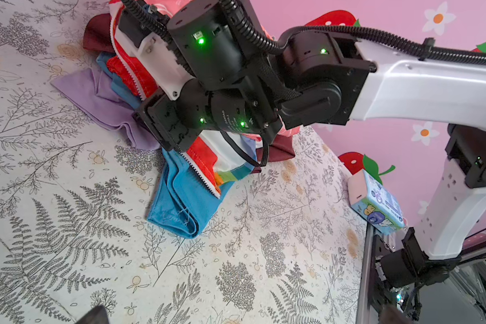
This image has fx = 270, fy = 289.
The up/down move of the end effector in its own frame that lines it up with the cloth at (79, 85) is 0.008m up.
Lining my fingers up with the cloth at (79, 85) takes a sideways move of 0.219m left.
